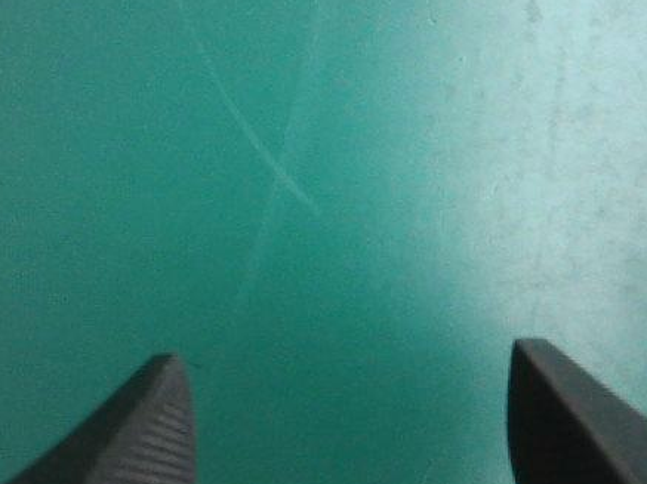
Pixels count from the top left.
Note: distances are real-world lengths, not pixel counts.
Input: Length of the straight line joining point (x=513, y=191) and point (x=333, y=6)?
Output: Around 84 millimetres
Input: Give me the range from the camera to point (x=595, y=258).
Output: Around 219 millimetres
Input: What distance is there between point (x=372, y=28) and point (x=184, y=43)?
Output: Around 63 millimetres
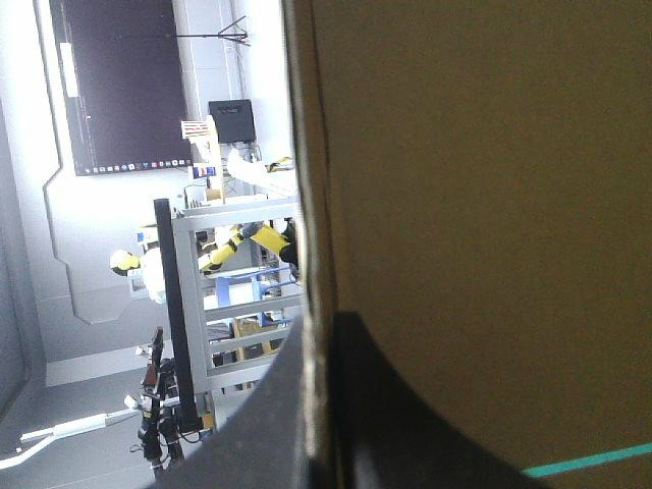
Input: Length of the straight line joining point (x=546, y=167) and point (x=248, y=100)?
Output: Around 5310 millimetres
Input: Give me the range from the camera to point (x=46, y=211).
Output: Around 4808 millimetres
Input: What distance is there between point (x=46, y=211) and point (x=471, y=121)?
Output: Around 5343 millimetres
